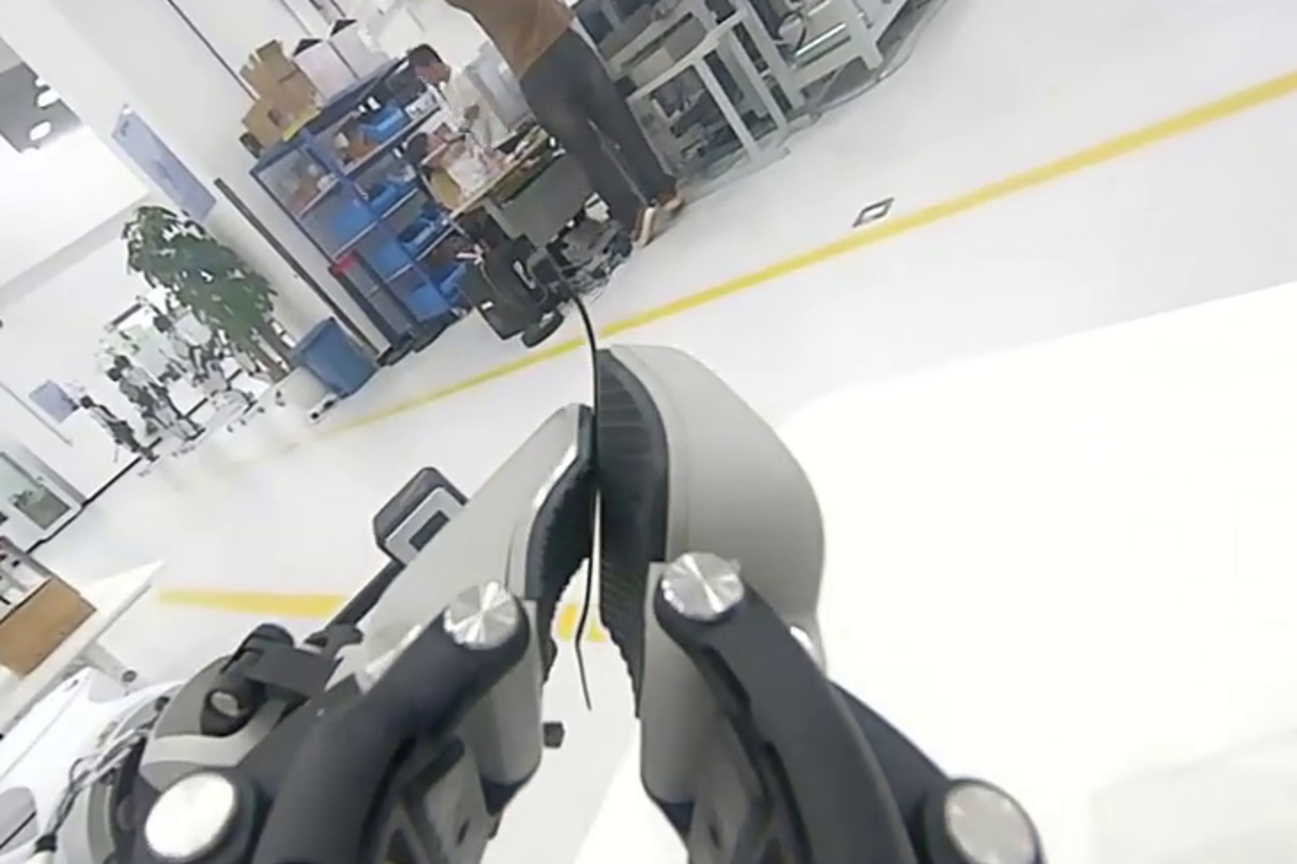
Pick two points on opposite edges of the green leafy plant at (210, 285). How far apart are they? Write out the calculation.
True size ≈ 142.4 cm
Edge pixels: (132, 217), (293, 356)
Size in the image = √((293 − 132)² + (356 − 217)²) = 213 px
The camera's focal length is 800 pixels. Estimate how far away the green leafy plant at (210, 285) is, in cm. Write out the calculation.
Depth = focal length × true size ÷ size in the image = 800 × 142.4 ÷ 213 = 534.8 cm
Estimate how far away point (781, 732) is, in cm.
6.9
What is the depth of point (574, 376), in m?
3.19
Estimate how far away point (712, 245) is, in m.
3.35
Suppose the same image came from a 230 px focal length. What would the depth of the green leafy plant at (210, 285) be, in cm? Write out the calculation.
Depth = focal length × true size ÷ size in the image = 230 × 142.4 ÷ 213 = 153.8 cm
